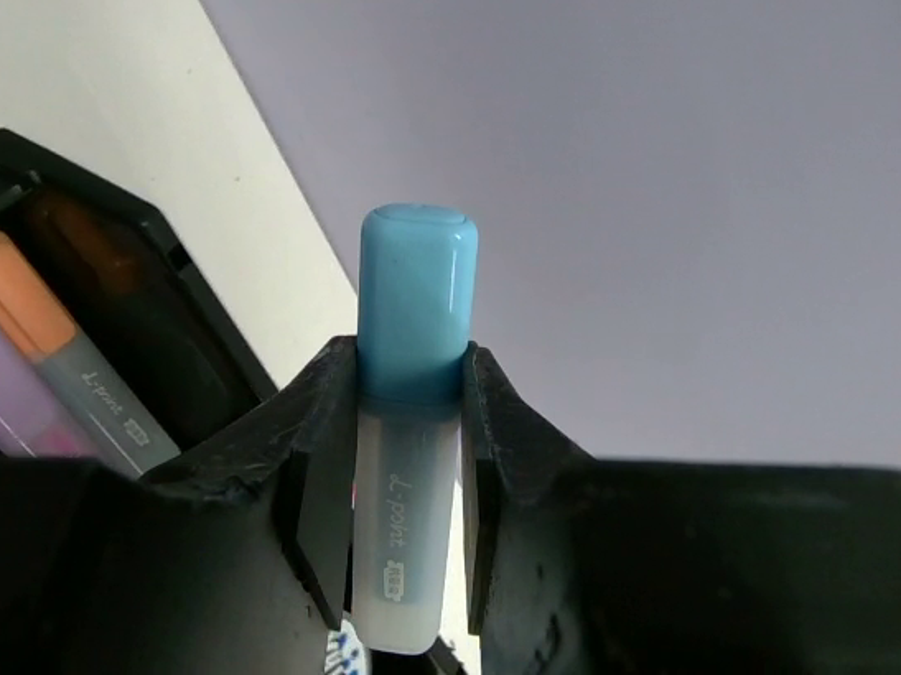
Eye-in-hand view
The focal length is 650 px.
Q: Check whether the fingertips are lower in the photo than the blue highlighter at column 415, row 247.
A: Yes.
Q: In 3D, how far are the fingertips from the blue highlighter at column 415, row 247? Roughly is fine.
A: It measures 4 centimetres.
